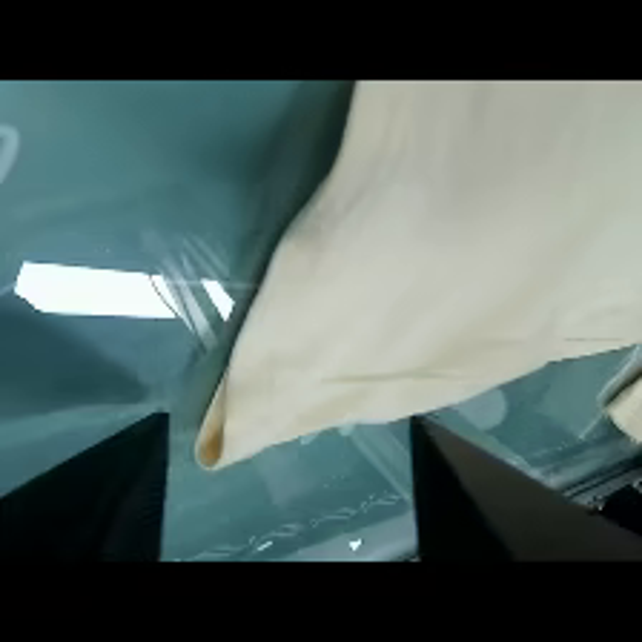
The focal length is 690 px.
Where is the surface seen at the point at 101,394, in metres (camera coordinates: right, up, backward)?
(-0.047, -0.015, -0.165)

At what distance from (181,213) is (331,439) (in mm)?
132

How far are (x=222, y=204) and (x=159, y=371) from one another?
0.047 metres

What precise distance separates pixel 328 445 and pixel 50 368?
5.01 inches

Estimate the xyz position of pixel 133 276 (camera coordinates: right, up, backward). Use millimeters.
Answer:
(-35, 12, -147)

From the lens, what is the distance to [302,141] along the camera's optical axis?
5.90 inches

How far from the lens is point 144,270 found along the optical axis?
14.7cm

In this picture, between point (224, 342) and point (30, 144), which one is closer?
point (30, 144)

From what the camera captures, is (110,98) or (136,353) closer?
(110,98)

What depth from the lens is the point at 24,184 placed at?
0.119 meters

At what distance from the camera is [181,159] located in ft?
0.441

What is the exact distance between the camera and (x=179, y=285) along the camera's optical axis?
0.156 meters

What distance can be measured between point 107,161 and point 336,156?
0.056 m

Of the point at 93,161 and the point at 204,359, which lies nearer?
the point at 93,161

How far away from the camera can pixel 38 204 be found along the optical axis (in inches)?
4.84

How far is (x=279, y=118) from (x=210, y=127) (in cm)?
1.6

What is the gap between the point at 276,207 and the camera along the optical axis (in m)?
0.158

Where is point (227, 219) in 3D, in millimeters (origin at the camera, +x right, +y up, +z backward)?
(-16, 25, -152)

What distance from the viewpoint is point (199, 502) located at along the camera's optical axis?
0.739 feet

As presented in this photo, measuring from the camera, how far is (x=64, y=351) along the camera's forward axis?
14.9 centimetres

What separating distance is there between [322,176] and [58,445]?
91 millimetres
